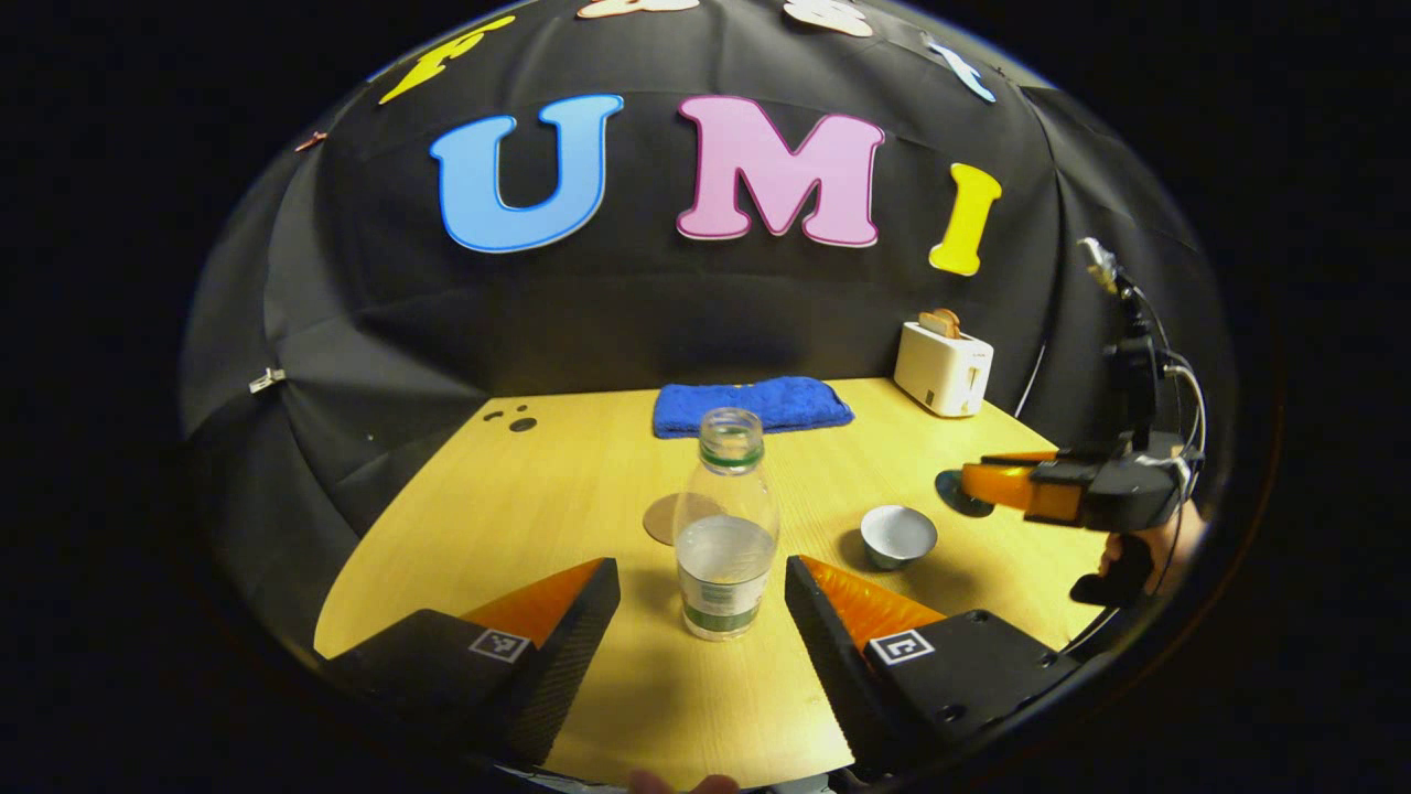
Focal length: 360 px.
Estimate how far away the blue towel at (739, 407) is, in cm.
62.0
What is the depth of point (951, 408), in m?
0.57
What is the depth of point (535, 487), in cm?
42.0
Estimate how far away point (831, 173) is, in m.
0.46
